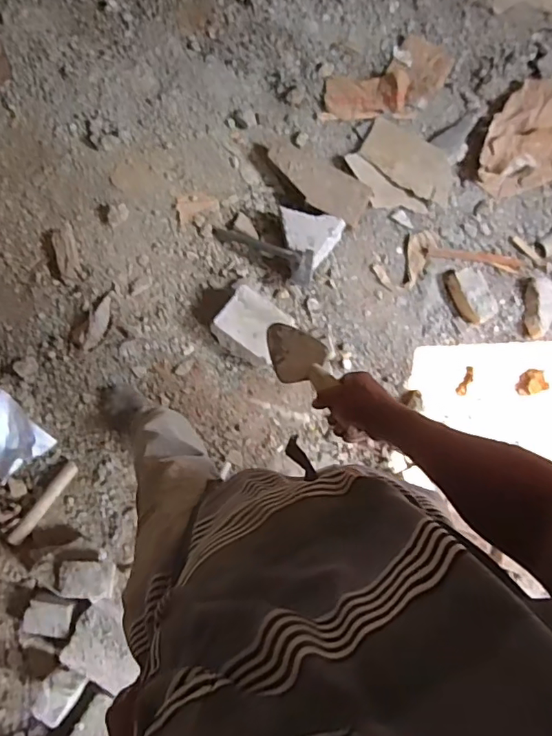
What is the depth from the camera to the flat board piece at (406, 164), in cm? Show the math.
Edges: (347, 164), (450, 164)
Actual size parallel to the image plane ~ 26.5 cm
Size in pixels = 450 - 347 = 103 px
Focal length ~ 520 px
Distance from the camera = focal length * actual size / size in pixels = 520 * 26.5 / 103 = 133.8 cm
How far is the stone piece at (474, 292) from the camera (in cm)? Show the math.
Edges: (457, 269), (484, 323)
Actual size parallel to the image plane ~ 15.2 cm
Size in pixels = sqrt((484 - 457)**2 + (323 - 269)**2) = 60 px
Distance from the camera = focal length * actual size / size in pixels = 520 * 15.2 / 60 = 131.7 cm
